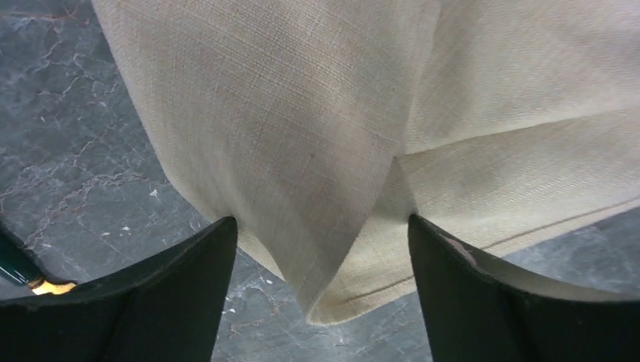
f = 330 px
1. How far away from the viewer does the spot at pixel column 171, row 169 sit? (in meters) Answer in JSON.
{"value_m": 0.147}
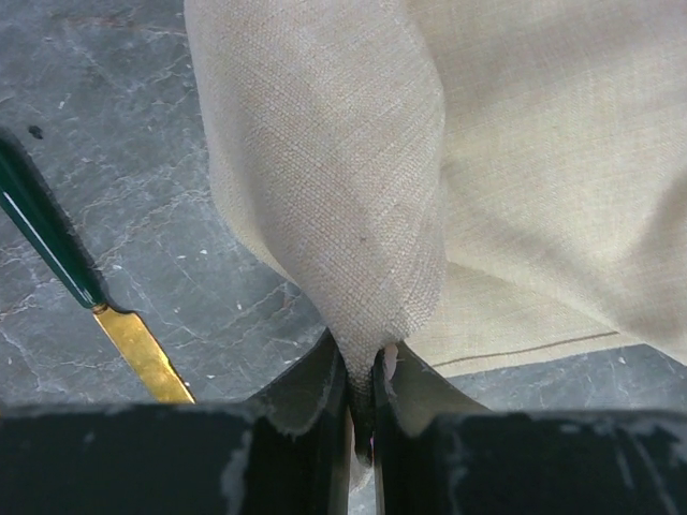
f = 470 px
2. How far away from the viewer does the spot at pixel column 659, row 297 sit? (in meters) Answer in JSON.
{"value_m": 0.235}
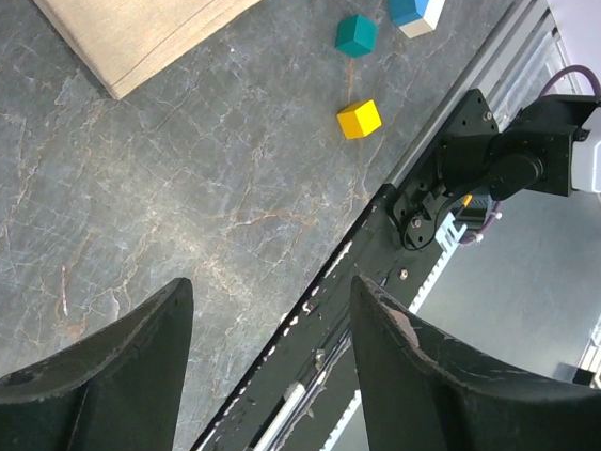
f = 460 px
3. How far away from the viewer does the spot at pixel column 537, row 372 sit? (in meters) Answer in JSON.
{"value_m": 0.679}
